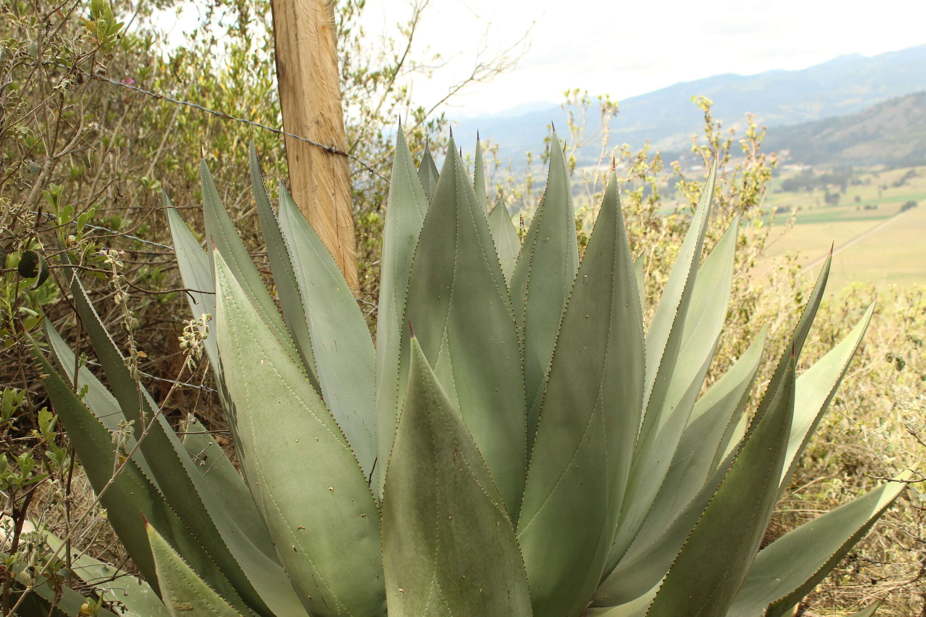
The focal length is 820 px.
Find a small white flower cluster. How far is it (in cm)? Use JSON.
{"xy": [123, 303], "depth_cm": 152.9}
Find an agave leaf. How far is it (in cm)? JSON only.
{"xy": [470, 326], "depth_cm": 144.9}
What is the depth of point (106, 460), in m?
1.46
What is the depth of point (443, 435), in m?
1.17
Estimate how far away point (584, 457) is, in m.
1.40
